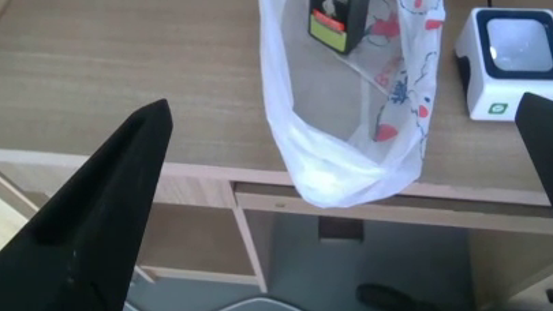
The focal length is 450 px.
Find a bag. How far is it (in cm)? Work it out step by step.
Position in the image: (347, 113)
Edges: (261, 48), (439, 40)
Apparent span = √((439 - 261)² + (48 - 40)²) = 178 px
Actual span ≈ 17.1 cm
Distance from the camera = focal length · actual span / apparent span = 450 · 17.1 / 178 = 43.2 cm
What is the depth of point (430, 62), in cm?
41.5
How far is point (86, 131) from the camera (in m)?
0.46
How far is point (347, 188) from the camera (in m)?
0.38
